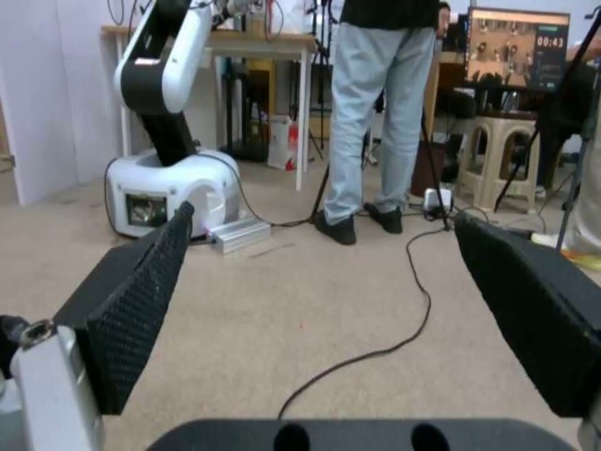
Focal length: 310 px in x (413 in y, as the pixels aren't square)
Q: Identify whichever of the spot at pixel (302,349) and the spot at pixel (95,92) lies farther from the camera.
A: the spot at pixel (95,92)
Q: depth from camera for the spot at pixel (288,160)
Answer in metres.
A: approx. 2.1m
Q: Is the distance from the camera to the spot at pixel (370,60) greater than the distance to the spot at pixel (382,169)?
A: no
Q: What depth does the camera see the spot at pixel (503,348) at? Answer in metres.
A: approx. 0.8m
